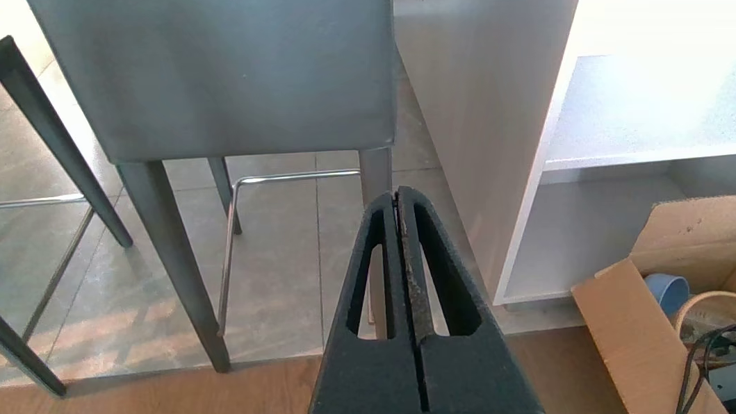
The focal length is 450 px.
Need depth of the open cardboard box at x=652, y=330 from the camera. Measure in centimeters. Roughly is fine. -> ~72cm
Which sits in front relative to the camera, pixel x=162, y=6 or pixel x=681, y=357? -> Pixel x=162, y=6
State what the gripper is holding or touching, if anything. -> The gripper does not appear to be holding anything.
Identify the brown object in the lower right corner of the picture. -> It is an open cardboard box with some items inside.
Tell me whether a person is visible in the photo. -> No, there is no person visible in the photo.
What depth does the camera see pixel x=649, y=227 at (centimeters)? Roughly is fine. -> ~77cm
How far from pixel x=431, y=80 is pixel x=193, y=48 (centimeters)? Roughly is fine. -> ~89cm
